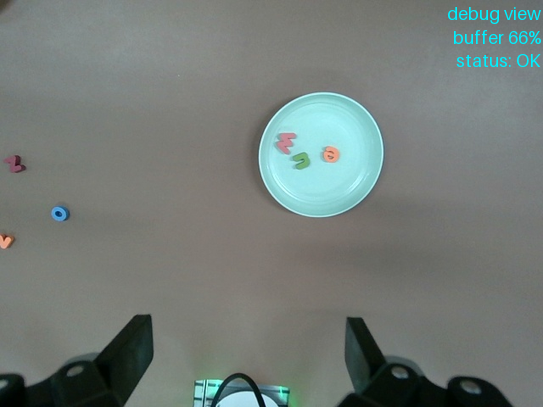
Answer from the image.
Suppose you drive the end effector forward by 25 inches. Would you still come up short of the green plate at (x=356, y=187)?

no

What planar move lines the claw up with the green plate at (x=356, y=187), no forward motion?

6.0 inches right, 1.7 inches up

